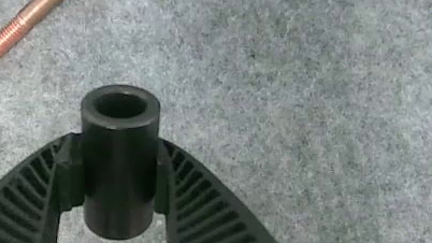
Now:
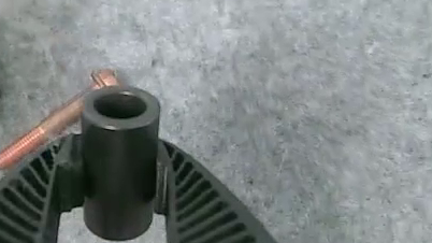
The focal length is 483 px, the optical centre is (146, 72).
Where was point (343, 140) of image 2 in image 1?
[354, 0]
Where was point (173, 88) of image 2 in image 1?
out of view
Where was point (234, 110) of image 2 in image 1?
out of view
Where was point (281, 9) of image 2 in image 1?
out of view
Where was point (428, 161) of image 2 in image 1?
out of view
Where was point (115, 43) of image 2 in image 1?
out of view
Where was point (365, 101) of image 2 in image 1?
out of view
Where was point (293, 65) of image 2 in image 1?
out of view
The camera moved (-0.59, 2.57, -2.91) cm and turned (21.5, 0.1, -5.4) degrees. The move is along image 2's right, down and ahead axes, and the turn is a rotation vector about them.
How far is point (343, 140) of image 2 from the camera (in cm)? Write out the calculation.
Match in image 1: (354, 0)
Lens distortion: small
With the camera's turn undone = (354, 0) rotated by (-21.5, -0.1, 5.4) degrees = (355, 204)
Shift in y = 204 - 140 = 64 px
Pixels from centre = 204 - 72 = 132 px
Depth = (focal length * move down - pixels from centre * move ahead) / shift = (483 * 2.57 - 132 * (-2.91)) / 64 = (1241.31 - (-384.12)) / 64 = 1625.43 / 64 = 25.4 cm
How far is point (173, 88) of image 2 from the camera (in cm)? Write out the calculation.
Match in image 1: out of view, so can't triangulate
Depth ≈ 26.6 cm
